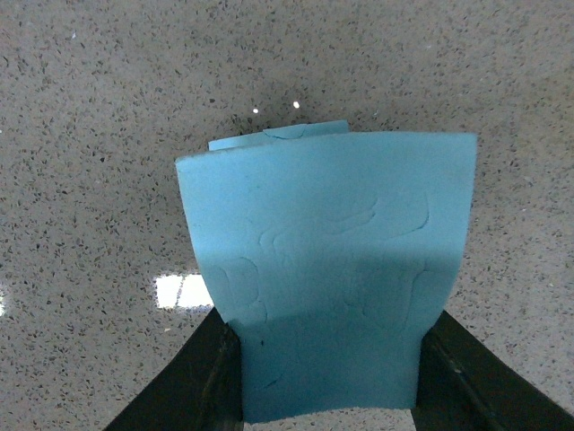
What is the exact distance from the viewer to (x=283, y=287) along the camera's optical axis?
0.240 feet

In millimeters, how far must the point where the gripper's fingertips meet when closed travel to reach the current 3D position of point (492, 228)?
175

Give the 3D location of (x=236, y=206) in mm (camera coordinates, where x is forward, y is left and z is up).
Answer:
(70, 10, 3)

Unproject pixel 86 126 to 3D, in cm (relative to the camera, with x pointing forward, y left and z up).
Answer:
(20.3, 11.4, 5.4)

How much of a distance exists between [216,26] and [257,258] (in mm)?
181

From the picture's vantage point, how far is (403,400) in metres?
0.078

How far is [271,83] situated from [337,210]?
16.1 cm

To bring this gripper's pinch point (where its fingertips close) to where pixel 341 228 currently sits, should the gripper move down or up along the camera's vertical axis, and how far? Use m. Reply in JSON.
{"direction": "up", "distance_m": 0.017}

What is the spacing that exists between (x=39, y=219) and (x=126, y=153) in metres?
0.063

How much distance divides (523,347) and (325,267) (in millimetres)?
232

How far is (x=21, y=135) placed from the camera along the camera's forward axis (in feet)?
0.657

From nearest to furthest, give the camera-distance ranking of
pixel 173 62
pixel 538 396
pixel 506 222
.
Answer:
1. pixel 538 396
2. pixel 173 62
3. pixel 506 222

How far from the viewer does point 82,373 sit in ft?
0.700

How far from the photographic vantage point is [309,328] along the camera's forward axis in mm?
75

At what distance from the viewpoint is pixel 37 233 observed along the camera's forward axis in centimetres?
20.5

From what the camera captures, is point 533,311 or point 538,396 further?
point 533,311

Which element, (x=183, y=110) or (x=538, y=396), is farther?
(x=183, y=110)

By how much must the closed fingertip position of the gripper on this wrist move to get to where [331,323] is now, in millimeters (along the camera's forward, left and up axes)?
(-27, 1, -3)

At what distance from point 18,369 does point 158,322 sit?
0.086 m

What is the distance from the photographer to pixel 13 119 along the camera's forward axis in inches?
7.85

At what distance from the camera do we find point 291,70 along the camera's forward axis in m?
0.209

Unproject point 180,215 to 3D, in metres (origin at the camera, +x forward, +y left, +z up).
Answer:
(0.211, 0.062, 0.003)

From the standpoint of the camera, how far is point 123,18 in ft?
0.656

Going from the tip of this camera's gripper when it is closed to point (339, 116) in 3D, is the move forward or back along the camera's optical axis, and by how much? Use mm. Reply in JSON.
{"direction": "forward", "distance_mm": 112}

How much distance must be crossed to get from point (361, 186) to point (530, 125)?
0.215 m

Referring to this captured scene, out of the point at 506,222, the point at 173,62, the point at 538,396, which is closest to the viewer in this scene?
the point at 538,396

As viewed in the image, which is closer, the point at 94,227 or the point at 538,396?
the point at 538,396
